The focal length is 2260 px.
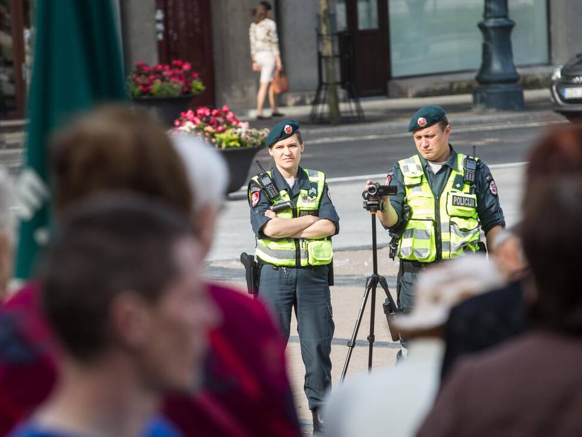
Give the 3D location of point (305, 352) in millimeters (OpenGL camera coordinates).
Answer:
(85, -766, -12973)

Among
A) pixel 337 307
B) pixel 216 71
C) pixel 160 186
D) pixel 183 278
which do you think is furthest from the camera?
pixel 216 71

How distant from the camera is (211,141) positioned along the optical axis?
2457cm

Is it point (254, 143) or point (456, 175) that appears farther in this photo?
point (254, 143)

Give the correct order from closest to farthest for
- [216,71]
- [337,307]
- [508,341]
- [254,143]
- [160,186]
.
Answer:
1. [160,186]
2. [508,341]
3. [337,307]
4. [254,143]
5. [216,71]

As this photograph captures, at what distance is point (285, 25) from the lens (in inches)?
1896

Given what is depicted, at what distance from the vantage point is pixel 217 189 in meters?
5.05

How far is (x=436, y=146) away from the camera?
13078 mm

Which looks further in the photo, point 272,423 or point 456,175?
point 456,175

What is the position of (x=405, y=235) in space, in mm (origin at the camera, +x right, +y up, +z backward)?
(658, -96, -13017)

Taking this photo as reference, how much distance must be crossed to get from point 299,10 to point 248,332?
4338cm

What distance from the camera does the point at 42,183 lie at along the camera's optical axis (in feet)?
20.7

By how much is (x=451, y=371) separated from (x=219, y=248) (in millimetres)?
17286

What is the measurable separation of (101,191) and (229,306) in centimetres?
65

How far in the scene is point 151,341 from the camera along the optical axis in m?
3.66

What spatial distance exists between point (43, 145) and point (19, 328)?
70.9 inches

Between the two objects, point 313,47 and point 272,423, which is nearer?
point 272,423

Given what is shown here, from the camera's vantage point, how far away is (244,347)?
4.96 metres

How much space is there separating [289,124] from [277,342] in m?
8.50

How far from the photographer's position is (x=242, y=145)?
988 inches

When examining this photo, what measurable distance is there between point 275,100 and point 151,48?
2925 millimetres

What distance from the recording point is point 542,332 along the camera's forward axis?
4.33 m

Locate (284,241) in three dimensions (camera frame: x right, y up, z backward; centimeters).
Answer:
(-4, -13, -1304)
